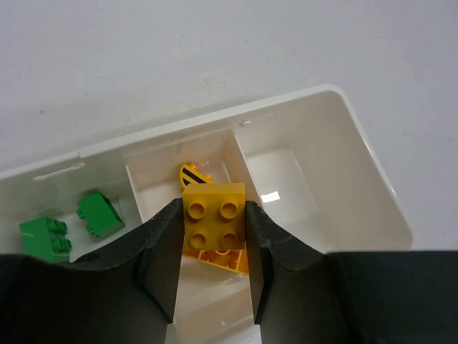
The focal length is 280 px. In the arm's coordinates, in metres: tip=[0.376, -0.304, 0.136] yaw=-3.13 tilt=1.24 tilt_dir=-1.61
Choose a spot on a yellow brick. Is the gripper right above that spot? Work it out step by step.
Yellow brick: at (213, 206)
Going straight down, the gripper lands at: (219, 206)
Offset right in the image ≈ -0.004 m
Offset up in the image ≈ -0.002 m
Image right, in the arm's axes = (cos(yaw), sin(yaw)) = (cos(-3.13), sin(-3.13)) = (-1.000, -0.012)
Image up, in the arm's axes = (-sin(yaw), cos(yaw)) = (0.012, -1.000)
Move = offset right × image right + offset up × image up = -0.004 × (-1.000, -0.012) + (-0.002) × (0.012, -1.000) = (0.004, 0.002) m
New position = tip + move = (0.376, -0.304) + (0.004, 0.002) = (0.380, -0.302) m
Distance to move = √(0.004² + 0.002²) = 0.004 m
Lined up (within 0.02 m)? 0.004 < 0.02, so yes
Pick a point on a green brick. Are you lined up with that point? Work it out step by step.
Green brick: at (96, 209)
Going straight down, the gripper lands at: (219, 206)
Offset right in the image ≈ -0.089 m
Offset up in the image ≈ 0.016 m
Image right, in the arm's axes = (cos(yaw), sin(yaw)) = (cos(-3.13), sin(-3.13)) = (-1.000, -0.012)
Image up, in the arm's axes = (-sin(yaw), cos(yaw)) = (0.012, -1.000)
Move = offset right × image right + offset up × image up = -0.089 × (-1.000, -0.012) + 0.016 × (0.012, -1.000) = (0.089, -0.015) m
New position = tip + move = (0.376, -0.304) + (0.089, -0.015) = (0.465, -0.319) m
Distance to move = √(0.089² + (-0.015)²) = 0.090 m
Lined up (within 0.02 m)? 0.090 ≥ 0.02, so no
